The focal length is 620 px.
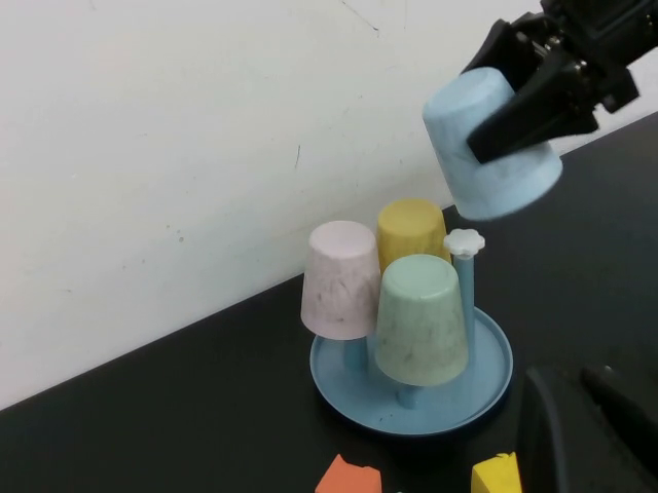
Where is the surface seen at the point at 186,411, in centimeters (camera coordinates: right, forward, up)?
(-13.4, 58.3, -14.7)

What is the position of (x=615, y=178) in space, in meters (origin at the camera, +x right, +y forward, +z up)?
(0.416, 0.924, 0.109)

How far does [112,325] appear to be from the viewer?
0.646m

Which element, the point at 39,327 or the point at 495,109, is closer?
the point at 495,109

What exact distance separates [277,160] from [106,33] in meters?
0.221

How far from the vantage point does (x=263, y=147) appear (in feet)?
2.213

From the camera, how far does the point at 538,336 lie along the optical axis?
63.9 centimetres

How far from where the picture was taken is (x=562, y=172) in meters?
0.950

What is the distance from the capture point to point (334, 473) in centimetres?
46.9

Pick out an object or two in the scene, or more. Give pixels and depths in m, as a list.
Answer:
- white flower knob [463, 243]: 0.528 m

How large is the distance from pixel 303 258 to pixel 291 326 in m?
0.118

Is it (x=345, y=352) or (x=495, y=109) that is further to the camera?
(x=345, y=352)

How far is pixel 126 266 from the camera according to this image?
2.067 feet

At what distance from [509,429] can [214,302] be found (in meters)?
0.348

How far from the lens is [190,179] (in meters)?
0.636

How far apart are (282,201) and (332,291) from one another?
0.203m

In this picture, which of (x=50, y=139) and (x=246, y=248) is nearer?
(x=50, y=139)

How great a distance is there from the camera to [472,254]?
520mm
